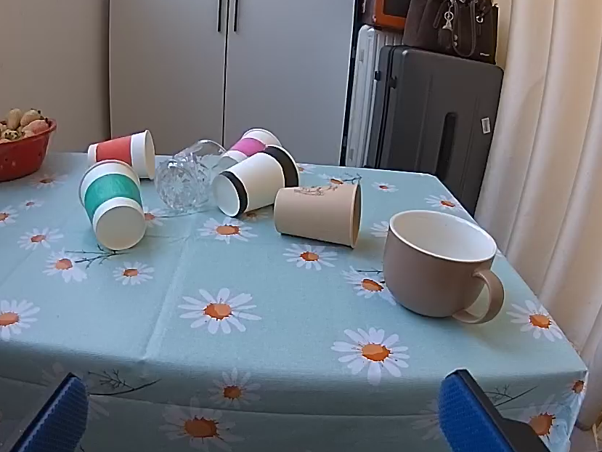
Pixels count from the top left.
**Looking at the picture, what's the actual width of the beige paper cup at x=327, y=214?**
5.6cm

**Okay, and how long is the beige paper cup at x=327, y=214?**
9.4cm

**I'm trying to tell which is farther from the camera, the beige paper cup at x=327, y=214 or the taupe mug at x=436, y=259.**
the beige paper cup

